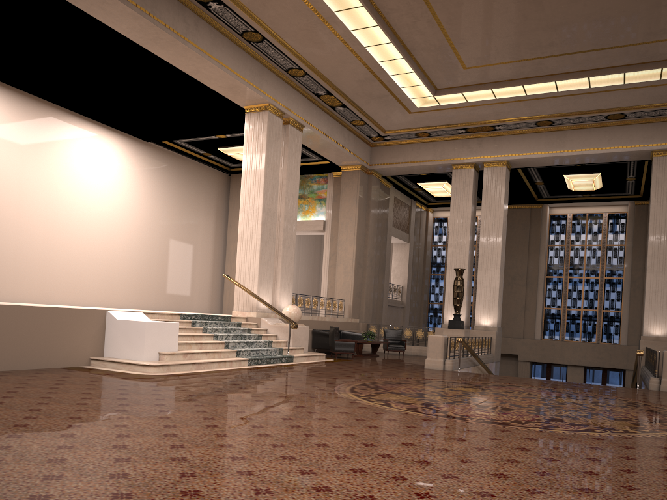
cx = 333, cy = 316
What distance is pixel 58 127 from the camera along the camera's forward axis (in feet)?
51.0

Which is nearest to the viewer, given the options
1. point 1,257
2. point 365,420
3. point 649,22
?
point 365,420

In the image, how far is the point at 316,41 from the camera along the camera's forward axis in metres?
13.0

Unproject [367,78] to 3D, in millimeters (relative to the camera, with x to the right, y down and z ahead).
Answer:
(868, -6146, 14849)

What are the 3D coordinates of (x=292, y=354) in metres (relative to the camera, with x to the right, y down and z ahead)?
(-0.98, 0.91, 13.54)

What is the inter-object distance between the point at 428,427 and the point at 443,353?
7848 millimetres

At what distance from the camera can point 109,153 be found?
56.1 ft

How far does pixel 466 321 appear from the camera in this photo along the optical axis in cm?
1869

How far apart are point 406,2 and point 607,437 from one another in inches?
372

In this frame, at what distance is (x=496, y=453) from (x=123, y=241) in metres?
15.5

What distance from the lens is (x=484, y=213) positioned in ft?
60.3

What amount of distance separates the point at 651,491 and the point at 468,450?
1410 millimetres

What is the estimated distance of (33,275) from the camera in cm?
1508

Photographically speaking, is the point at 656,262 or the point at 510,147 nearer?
the point at 656,262

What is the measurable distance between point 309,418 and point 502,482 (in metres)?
2.44

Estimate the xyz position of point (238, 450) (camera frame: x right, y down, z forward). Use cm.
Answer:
(-73, 103, 439)

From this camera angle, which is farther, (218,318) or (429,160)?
(429,160)

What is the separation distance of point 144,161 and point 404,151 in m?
8.56

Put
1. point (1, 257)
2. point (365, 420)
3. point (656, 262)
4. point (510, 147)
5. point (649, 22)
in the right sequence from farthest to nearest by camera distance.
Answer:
1. point (510, 147)
2. point (656, 262)
3. point (1, 257)
4. point (649, 22)
5. point (365, 420)

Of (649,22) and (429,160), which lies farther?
(429,160)

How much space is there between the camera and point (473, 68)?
558 inches

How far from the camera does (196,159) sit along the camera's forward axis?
796 inches

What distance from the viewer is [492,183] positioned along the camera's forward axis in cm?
1829
